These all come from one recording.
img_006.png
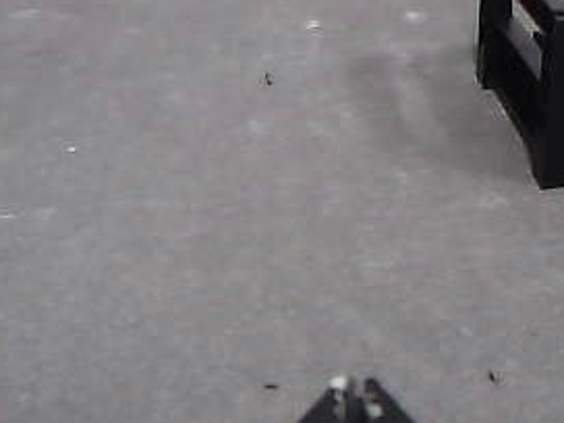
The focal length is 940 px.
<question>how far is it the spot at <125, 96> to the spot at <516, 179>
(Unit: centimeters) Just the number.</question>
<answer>21.1</answer>
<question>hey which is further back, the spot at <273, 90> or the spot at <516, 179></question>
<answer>spot at <273, 90></answer>
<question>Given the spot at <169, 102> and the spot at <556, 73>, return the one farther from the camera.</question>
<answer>spot at <169, 102></answer>
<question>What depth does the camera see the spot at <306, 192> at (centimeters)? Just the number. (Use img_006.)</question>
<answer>40.8</answer>
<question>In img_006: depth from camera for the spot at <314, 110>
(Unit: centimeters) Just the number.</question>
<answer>47.2</answer>
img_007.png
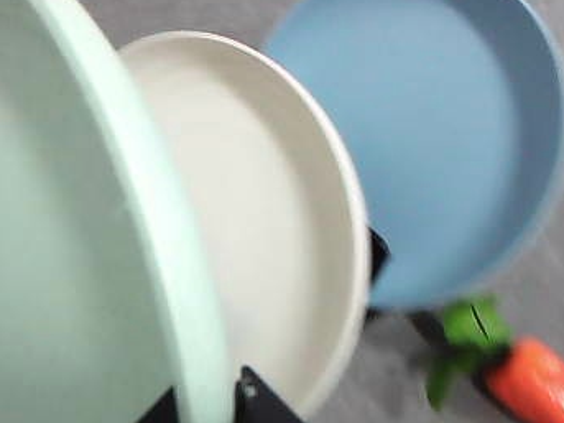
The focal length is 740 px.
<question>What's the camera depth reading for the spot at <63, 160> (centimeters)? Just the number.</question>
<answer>15.2</answer>
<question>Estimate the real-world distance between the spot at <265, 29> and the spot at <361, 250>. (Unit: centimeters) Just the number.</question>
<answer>40.5</answer>
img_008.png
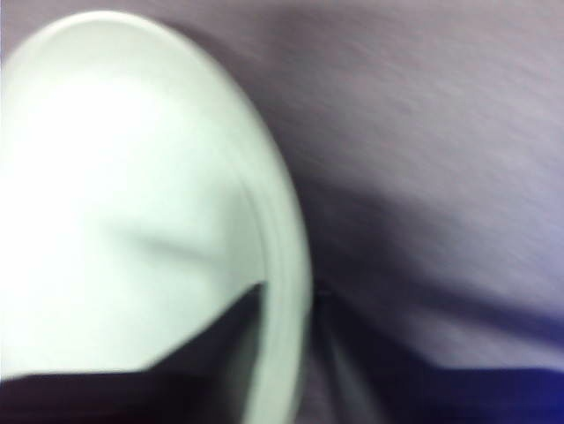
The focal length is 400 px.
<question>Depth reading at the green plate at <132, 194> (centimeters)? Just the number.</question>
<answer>16.9</answer>
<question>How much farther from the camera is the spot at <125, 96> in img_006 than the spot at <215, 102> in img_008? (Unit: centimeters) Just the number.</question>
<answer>34.9</answer>
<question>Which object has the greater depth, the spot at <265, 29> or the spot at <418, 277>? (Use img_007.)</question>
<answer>spot at <265, 29></answer>
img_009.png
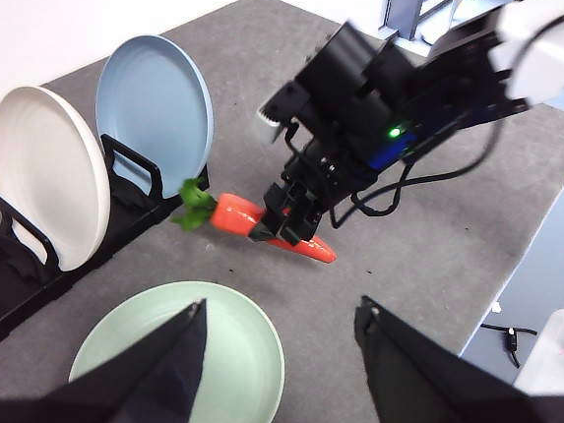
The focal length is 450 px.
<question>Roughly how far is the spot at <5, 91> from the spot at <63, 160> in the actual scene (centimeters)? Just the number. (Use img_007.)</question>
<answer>2.4</answer>
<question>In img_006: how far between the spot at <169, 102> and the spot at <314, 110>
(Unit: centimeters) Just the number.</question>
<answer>7.7</answer>
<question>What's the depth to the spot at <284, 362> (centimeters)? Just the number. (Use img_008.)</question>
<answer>13.7</answer>
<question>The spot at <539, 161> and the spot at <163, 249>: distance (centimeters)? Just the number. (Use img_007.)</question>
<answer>34.1</answer>
